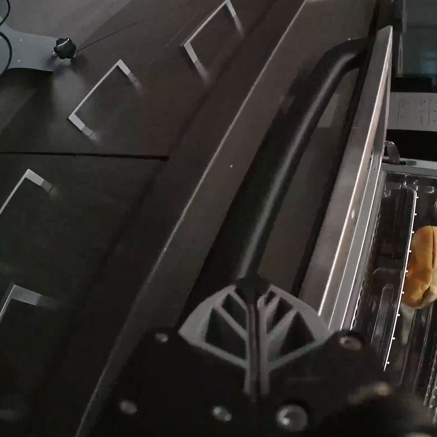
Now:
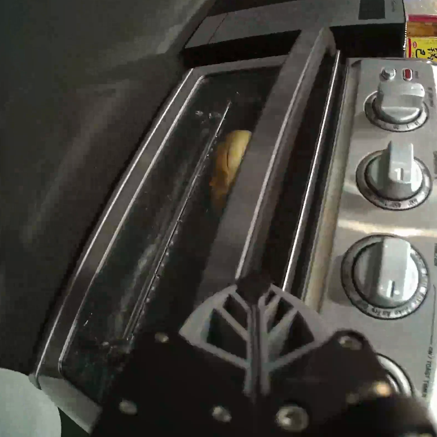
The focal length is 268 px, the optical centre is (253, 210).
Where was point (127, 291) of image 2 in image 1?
hidden
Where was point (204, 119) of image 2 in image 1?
[393, 209]
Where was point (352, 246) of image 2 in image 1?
out of view
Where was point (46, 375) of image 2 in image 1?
out of view
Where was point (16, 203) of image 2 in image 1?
hidden
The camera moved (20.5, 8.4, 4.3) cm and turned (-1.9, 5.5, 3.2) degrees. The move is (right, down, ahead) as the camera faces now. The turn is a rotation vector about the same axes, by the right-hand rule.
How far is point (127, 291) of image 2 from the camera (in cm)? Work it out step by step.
Same point in image 1: hidden, so can't triangulate
Depth by eye ≈ 22.1 cm
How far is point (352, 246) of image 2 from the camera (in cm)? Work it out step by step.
Same point in image 1: out of view, so can't triangulate
Depth by eye ≈ 16.8 cm
